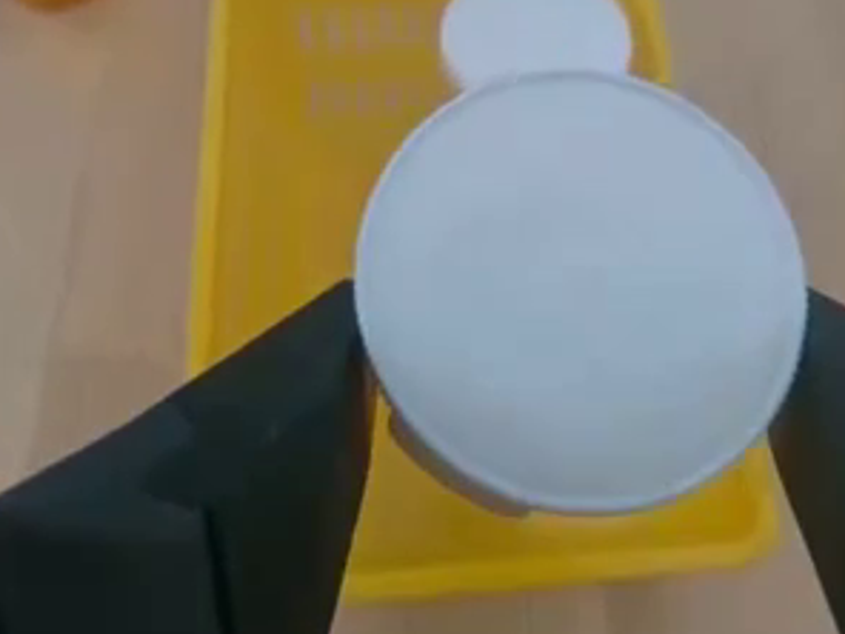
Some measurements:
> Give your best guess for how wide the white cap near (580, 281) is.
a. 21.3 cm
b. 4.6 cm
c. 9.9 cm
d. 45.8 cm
b
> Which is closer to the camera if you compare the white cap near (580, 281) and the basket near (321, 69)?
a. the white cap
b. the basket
a
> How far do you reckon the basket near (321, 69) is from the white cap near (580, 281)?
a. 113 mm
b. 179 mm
b
